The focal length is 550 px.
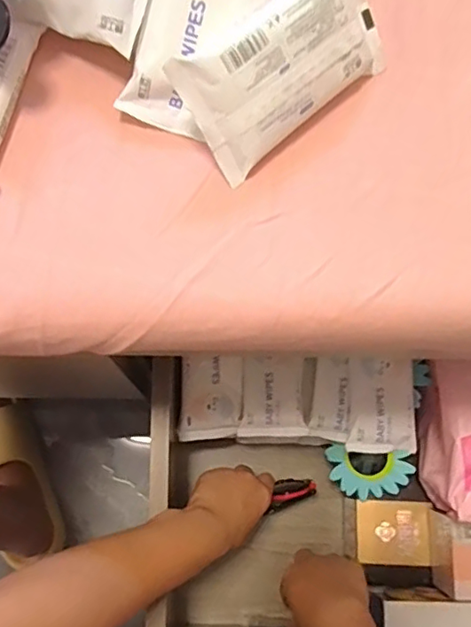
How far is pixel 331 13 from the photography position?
29.7 centimetres

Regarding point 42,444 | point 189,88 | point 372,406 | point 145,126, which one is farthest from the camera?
point 42,444

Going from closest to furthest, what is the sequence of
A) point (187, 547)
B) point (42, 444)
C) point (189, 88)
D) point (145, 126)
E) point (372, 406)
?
1. point (189, 88)
2. point (145, 126)
3. point (187, 547)
4. point (372, 406)
5. point (42, 444)

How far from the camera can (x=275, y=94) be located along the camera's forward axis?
0.296 meters

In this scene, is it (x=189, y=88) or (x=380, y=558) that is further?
(x=380, y=558)

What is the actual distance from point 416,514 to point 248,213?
0.391 metres

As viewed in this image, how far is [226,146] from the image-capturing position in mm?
303

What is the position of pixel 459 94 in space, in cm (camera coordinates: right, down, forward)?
(12.4, -12.1, 33.0)

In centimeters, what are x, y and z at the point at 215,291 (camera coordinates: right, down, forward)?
(-1.1, -1.1, 29.8)

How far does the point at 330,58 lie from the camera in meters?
0.305

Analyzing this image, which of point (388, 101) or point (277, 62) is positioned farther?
point (388, 101)

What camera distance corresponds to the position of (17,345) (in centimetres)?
30.7

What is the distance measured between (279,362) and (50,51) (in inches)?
13.09

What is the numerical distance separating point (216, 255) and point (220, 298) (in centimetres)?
2.4

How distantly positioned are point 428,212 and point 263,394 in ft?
0.916

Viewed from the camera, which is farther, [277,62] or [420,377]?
[420,377]

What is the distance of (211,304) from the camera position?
11.72 inches

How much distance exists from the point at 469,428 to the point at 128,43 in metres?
0.393

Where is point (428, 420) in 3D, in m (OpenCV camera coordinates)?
(0.189, 0.106, 0.548)

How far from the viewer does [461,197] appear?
312mm

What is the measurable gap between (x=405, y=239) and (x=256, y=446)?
366 mm

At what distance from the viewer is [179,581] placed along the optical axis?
16.21 inches

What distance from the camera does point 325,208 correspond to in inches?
12.27
